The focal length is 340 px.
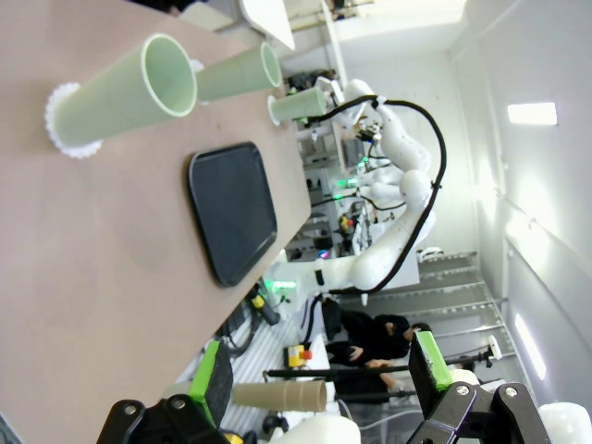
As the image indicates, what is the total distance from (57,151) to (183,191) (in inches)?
9.89

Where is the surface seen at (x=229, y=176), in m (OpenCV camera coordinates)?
(-0.141, -0.111, 0.709)

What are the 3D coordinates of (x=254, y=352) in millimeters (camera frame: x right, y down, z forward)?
(-127, 390, 1000)

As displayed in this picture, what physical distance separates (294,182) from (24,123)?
0.923 m

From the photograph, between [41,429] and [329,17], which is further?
[329,17]

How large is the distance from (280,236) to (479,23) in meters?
3.990

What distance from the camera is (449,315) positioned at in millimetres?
4221

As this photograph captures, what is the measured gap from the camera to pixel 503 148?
138.12 inches

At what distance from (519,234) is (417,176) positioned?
3.254m

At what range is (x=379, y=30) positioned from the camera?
11.465 ft

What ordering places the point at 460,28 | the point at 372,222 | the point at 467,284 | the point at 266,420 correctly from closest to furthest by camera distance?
the point at 266,420, the point at 372,222, the point at 460,28, the point at 467,284

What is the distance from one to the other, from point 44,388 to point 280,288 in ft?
3.057

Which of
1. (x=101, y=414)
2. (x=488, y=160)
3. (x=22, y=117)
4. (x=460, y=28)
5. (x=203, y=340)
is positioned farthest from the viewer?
(x=488, y=160)

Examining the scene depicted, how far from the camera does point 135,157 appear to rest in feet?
1.452

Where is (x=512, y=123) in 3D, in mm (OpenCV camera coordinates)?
(2426, -1164, 3092)

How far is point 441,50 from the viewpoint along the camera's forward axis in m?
4.424

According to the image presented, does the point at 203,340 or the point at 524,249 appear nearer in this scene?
the point at 203,340

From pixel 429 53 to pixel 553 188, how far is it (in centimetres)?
315.6

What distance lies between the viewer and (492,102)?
11.442 feet

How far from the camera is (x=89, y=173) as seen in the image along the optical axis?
358mm

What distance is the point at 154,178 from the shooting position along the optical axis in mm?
479

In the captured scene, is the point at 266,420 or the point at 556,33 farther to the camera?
the point at 556,33

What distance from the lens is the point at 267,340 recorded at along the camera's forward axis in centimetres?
109.3
